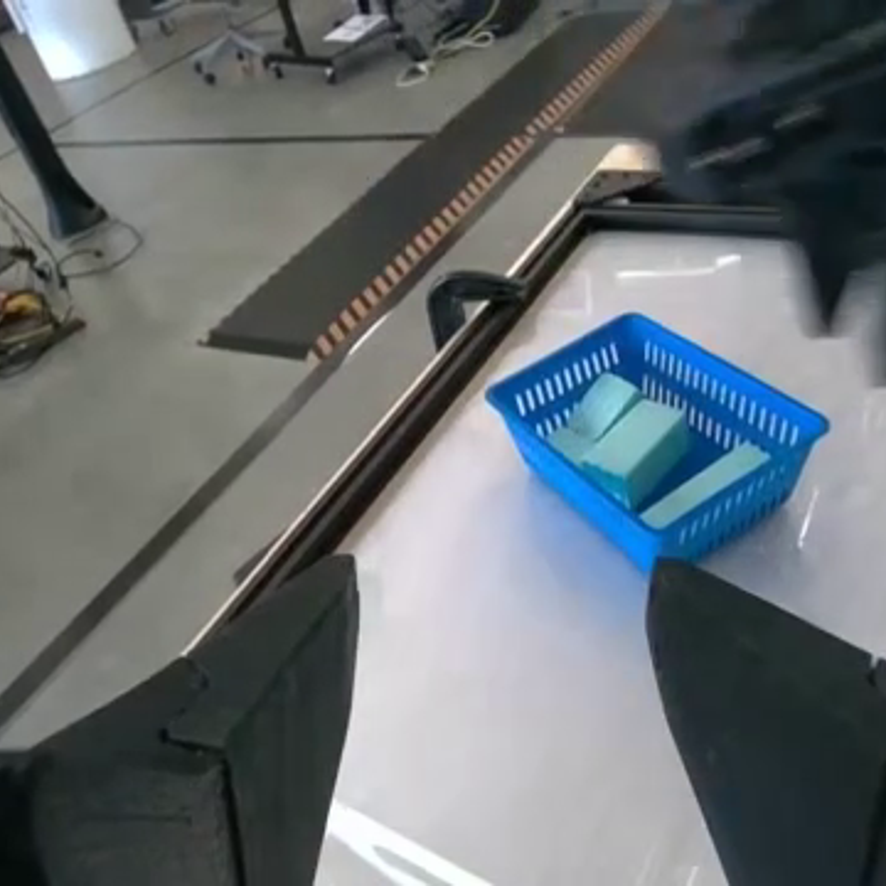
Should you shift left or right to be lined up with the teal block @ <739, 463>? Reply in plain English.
My answer: right.

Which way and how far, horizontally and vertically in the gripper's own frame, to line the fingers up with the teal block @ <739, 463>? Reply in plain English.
The gripper should go 15.0 centimetres to the right and 9.4 centimetres down.

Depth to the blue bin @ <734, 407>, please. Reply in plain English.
44.0 centimetres or so.

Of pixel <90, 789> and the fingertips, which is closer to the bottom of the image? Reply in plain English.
Pixel <90, 789> is nearer the bottom of the image than the fingertips.

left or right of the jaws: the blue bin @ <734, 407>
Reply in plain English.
Hmm, right.

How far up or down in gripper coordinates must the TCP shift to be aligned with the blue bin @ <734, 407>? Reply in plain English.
For the arm to point straight at the blue bin @ <734, 407>, its up/down shift in gripper coordinates is 7.2 centimetres down.

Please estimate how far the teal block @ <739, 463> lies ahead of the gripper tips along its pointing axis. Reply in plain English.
29.6 centimetres or so.

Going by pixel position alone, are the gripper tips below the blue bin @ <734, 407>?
Yes.

